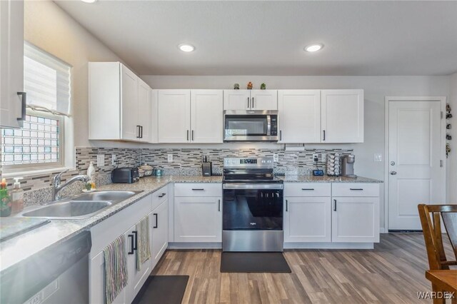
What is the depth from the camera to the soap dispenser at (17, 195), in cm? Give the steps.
Edge pixels: (16, 177), (16, 213)
Real size across the view ≈ 21.8 cm
Size in pixels = 213 - 177 = 36 px
Focal length ≈ 220 px
Depth = focal length * real size / size in pixels = 220 * 21.8 / 36 = 133.2 cm
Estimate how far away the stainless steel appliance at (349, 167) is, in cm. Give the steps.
Edge pixels: (347, 154), (349, 177)
Real size across the view ≈ 32.4 cm
Size in pixels = sqrt((349 - 347)^2 + (177 - 154)^2) = 23 px
Depth = focal length * real size / size in pixels = 220 * 32.4 / 23 = 309.9 cm
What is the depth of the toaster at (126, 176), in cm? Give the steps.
Edge pixels: (111, 175), (138, 175)
Real size across the view ≈ 30.5 cm
Size in pixels = 138 - 111 = 27 px
Depth = focal length * real size / size in pixels = 220 * 30.5 / 27 = 248.5 cm
